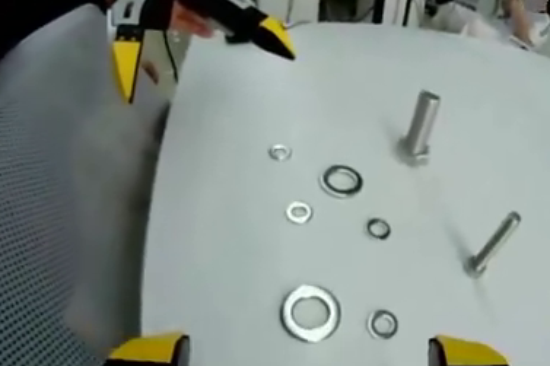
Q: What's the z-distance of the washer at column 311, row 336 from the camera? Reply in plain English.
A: Looking through the camera, the washer at column 311, row 336 is about 0.165 metres away.
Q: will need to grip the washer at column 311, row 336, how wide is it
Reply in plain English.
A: Side to side, the width of the washer at column 311, row 336 is about 0.033 metres.
